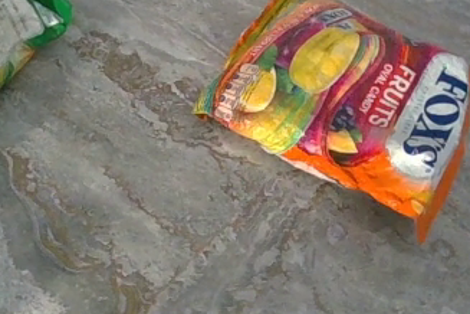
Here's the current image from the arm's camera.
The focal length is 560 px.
Would a gripper entering from the left border of the photo reach the orange-yellow packet at column 339, row 101 sooner than one entering from the right border? -> no
Which border of the image, right or left, is nearer to the orange-yellow packet at column 339, row 101? -> right
